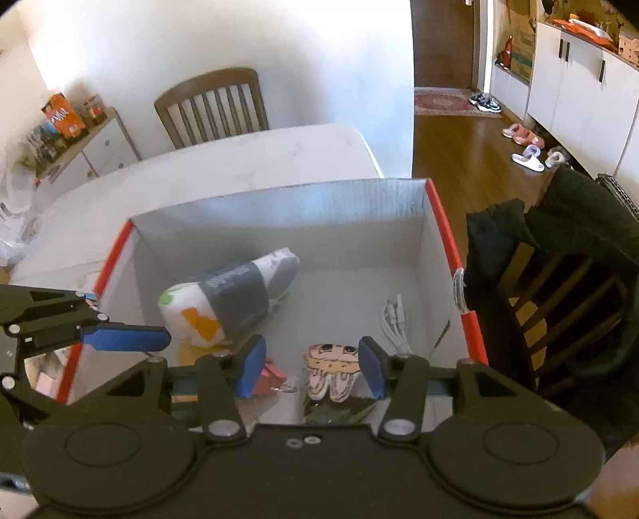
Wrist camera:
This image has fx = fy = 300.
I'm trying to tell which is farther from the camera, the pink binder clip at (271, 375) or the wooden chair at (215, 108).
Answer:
The wooden chair is further away.
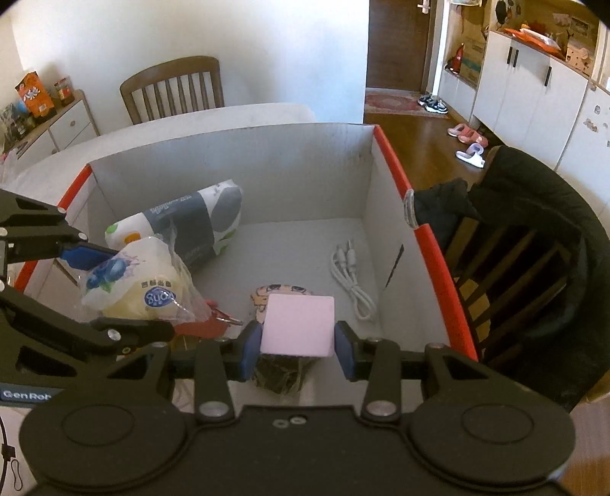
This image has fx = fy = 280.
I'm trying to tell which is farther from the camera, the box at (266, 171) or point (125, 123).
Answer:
Point (125, 123) is further away.
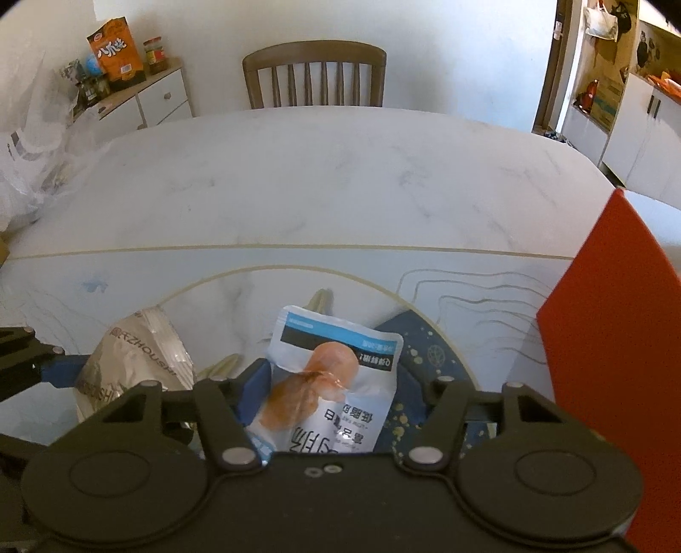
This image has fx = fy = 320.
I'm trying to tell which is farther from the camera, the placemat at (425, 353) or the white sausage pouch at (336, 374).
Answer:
The placemat is further away.
